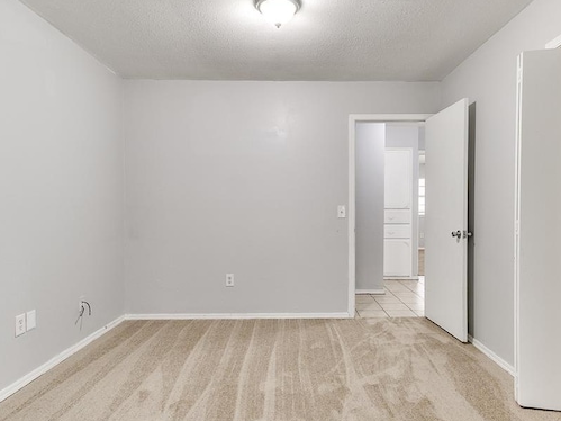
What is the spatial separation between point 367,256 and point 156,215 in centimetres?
273

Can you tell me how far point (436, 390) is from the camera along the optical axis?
2.24 meters

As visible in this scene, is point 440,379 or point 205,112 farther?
point 205,112

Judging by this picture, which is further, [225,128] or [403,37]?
[225,128]

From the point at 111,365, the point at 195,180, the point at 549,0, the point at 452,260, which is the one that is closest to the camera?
the point at 549,0

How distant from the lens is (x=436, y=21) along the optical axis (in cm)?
255

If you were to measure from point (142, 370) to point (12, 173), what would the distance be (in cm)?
150

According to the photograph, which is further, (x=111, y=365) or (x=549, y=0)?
(x=111, y=365)

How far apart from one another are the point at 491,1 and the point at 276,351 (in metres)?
2.79

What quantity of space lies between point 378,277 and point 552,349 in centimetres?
289

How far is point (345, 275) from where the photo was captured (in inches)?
148

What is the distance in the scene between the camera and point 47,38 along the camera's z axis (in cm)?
254

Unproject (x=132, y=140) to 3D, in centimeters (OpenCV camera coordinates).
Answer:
(-150, -70, 371)

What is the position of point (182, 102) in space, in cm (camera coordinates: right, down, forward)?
(-99, -108, 372)

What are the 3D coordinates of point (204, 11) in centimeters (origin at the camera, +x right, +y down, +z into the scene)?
(-50, -128, 240)

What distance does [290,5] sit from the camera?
7.29 ft

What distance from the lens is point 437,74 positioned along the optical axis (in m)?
3.59

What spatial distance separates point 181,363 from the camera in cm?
262

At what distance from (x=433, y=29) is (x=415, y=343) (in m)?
2.41

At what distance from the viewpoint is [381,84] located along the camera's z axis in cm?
380

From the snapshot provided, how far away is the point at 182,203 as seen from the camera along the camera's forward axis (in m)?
3.72

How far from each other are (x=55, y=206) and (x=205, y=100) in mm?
1771

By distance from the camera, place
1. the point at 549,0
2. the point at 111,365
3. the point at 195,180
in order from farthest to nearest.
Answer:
the point at 195,180 → the point at 111,365 → the point at 549,0
